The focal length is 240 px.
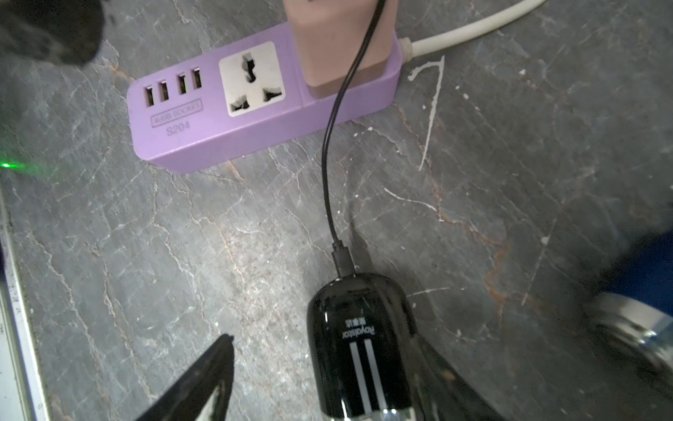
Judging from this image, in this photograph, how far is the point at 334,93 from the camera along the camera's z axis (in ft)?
0.403

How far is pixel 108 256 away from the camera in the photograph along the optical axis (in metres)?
0.167

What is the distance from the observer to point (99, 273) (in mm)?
167

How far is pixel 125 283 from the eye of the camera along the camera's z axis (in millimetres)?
163

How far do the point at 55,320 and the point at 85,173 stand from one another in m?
0.100

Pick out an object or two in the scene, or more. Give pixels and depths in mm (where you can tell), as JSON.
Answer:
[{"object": "thin black cord", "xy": [342, 256]}, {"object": "black electric shaver", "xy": [358, 328], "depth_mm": 110}, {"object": "purple power strip", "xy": [204, 139], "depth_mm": 132}, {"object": "pink adapter", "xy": [319, 44], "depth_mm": 92}]

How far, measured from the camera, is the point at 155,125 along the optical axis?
0.448 feet

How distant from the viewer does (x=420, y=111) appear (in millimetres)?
148

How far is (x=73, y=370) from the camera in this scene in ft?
0.532

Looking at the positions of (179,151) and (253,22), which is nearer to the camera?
(179,151)

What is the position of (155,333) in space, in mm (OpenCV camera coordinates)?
(-112, 76, 157)

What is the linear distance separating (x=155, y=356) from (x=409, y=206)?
0.188 meters

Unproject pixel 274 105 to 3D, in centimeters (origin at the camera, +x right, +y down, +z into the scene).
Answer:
(-2.7, -5.3, 12.8)

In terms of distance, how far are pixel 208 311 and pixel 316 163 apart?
0.114 meters

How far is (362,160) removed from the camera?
150mm

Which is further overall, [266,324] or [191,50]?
[191,50]

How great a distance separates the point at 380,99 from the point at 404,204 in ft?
0.196
